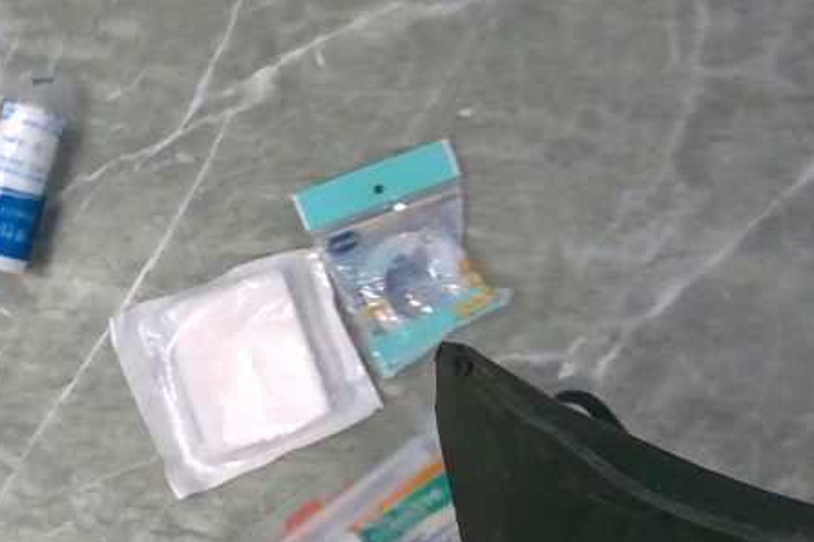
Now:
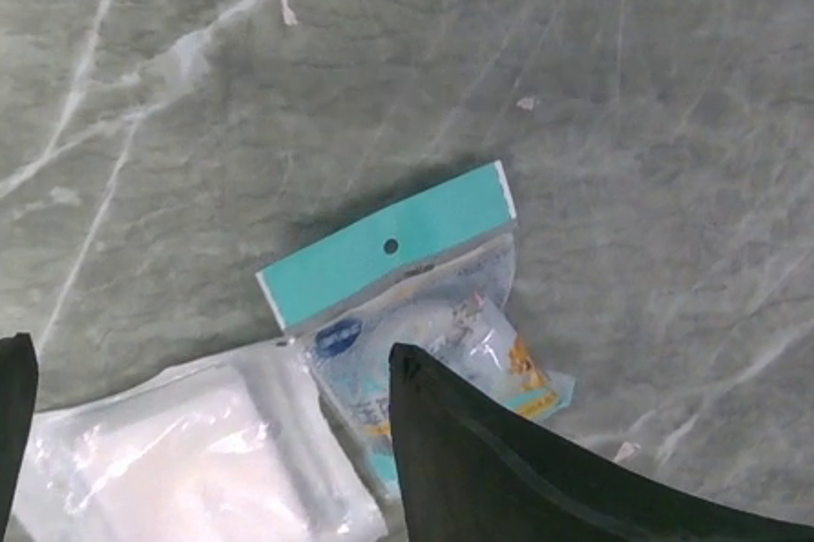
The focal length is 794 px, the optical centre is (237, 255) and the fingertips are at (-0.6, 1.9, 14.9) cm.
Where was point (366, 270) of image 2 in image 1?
[362, 202]
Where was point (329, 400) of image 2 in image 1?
[338, 292]
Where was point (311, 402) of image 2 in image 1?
[328, 301]
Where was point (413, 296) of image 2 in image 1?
[395, 225]
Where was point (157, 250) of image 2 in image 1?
[236, 194]
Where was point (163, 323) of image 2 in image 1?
[235, 243]
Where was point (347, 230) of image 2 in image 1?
[350, 176]
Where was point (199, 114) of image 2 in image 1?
[266, 112]
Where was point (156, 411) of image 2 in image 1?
[222, 299]
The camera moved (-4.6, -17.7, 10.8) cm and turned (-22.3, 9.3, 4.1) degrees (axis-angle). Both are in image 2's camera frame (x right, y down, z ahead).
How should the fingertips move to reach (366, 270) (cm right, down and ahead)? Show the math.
In image 1: (362, 202)
Lens distortion: small
With the camera's turn undone = (362, 202) rotated by (22.3, -9.3, -4.1) degrees = (221, -137)
Shift in y = -137 − 270 = -407 px
Pixels from centre = -137 − 255 = -392 px
Depth = (focal length × move down − pixels from centre × move ahead) ÷ shift = (794 × (-17.7) − (-392) × 10.8) ÷ (-407) = (-14053.8 − (-4233.6)) ÷ (-407) = -9820.2 ÷ (-407) = 24.1 cm
Right of the camera = (x − centre x) × depth ÷ focal length = (366 − 237) × 24.1 ÷ 794 = 3.9 cm
Down from the camera = (y − centre y) × depth ÷ focal length = (270 − 255) × 24.1 ÷ 794 = 0.5 cm
Offset = (right, down, depth) − fingertips = (3.9, 0.5, 24.1) − (-0.6, 1.9, 14.9) = (4.5, -1.4, 9.2) cm
Would the fingertips close on that exact spot? no
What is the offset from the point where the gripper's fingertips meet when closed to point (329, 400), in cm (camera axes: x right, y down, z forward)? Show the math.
In image 1: (338, 292)
Lens distortion: small
With the camera's turn undone = (338, 292) rotated by (22.3, -9.3, -4.1) degrees = (200, -31)
Shift in y = -31 − 400 = -431 px
Pixels from centre = -31 − 255 = -286 px
Depth = (focal length × move down − pixels from centre × move ahead) ÷ shift = (794 × (-17.7) − (-286) × 10.8) ÷ (-431) = (-14053.8 − (-3088.8)) ÷ (-431) = -10965 ÷ (-431) = 25.4 cm
Right of the camera = (x − centre x) × depth ÷ focal length = (329 − 237) × 25.4 ÷ 794 = 2.9 cm
Down from the camera = (y − centre y) × depth ÷ focal length = (400 − 255) × 25.4 ÷ 794 = 4.6 cm
Offset = (right, down, depth) − fingertips = (2.9, 4.6, 25.4) − (-0.6, 1.9, 14.9) = (3.5, 2.7, 10.5) cm
Would the fingertips close on that exact spot? no
